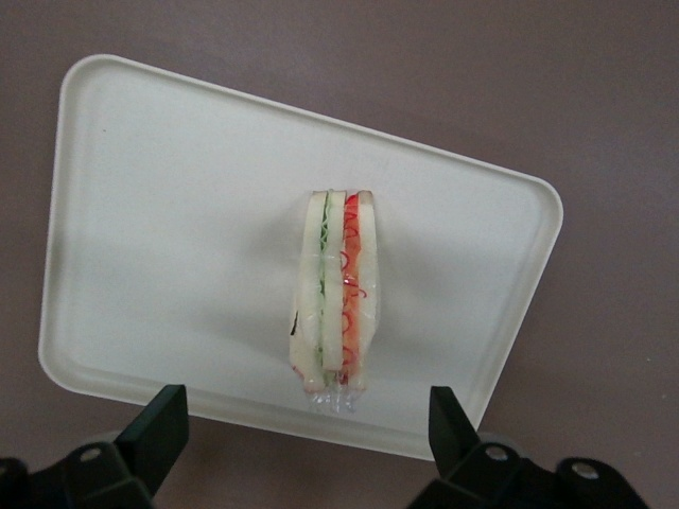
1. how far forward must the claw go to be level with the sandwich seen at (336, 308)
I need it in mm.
95 millimetres
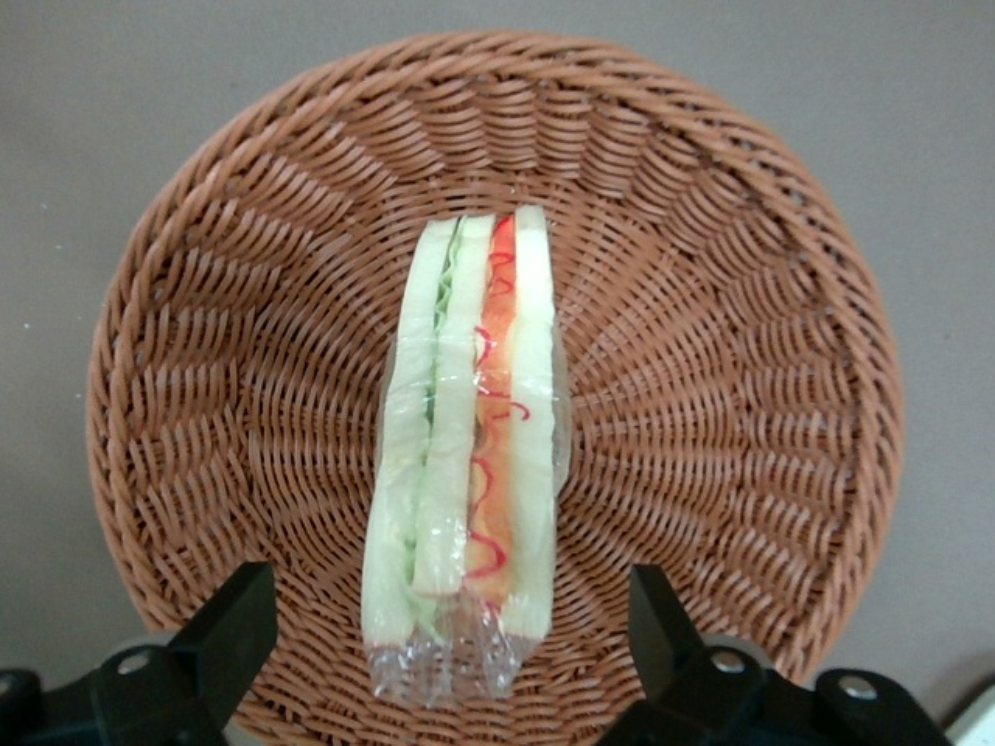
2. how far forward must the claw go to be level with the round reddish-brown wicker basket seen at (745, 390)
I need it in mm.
96 millimetres
